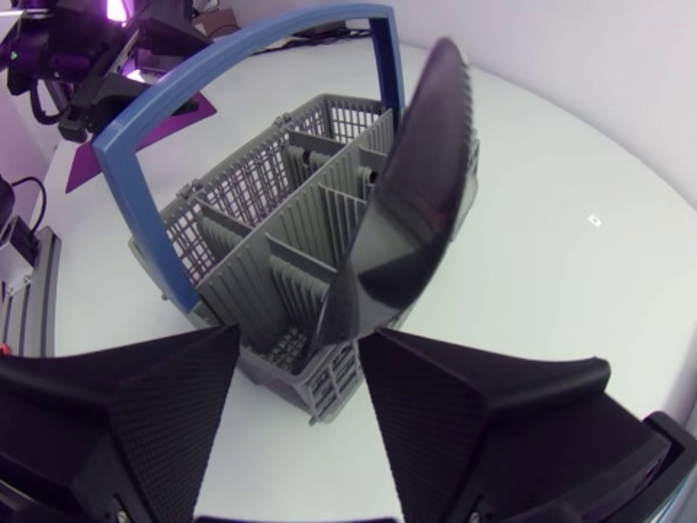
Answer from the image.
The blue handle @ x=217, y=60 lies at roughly 10.1 cm from the camera.
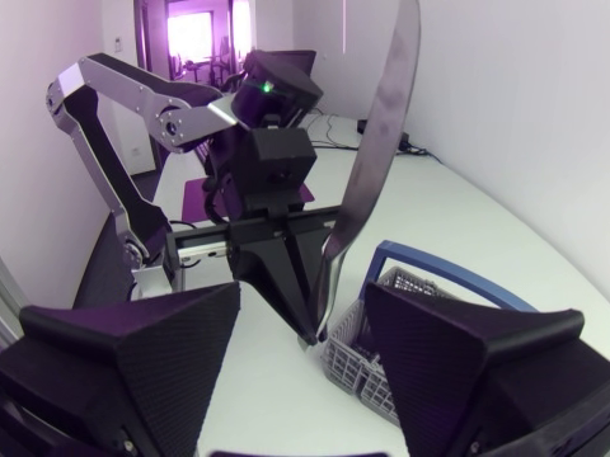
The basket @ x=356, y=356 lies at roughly 28.6 cm from the camera.
